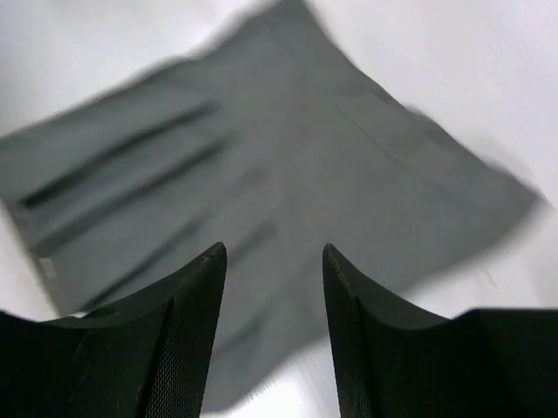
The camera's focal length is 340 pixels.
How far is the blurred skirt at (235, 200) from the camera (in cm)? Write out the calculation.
True span: about 42.8 cm
Endpoints: (57, 307), (399, 103)
Span in the image = sqrt((399 - 57)^2 + (307 - 103)^2) = 398 px
Distance from the camera = focal length * true span / span in the image = 340 * 42.8 / 398 = 36.6 cm
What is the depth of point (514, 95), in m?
0.339
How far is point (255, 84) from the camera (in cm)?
36.1
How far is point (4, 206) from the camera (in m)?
0.382
